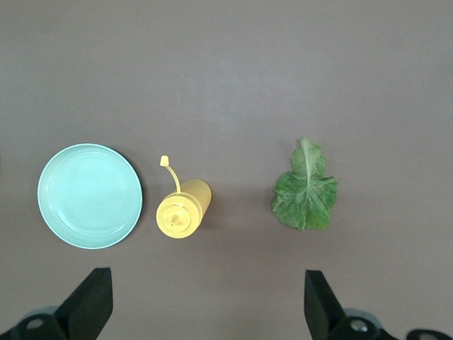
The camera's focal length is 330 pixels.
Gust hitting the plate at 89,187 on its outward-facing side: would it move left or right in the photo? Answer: Right.
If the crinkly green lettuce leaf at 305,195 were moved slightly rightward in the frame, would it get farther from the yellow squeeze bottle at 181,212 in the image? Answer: Yes.
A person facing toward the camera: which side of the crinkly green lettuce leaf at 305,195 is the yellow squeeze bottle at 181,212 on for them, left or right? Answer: Right.
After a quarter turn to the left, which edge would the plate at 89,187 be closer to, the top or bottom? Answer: Bottom.
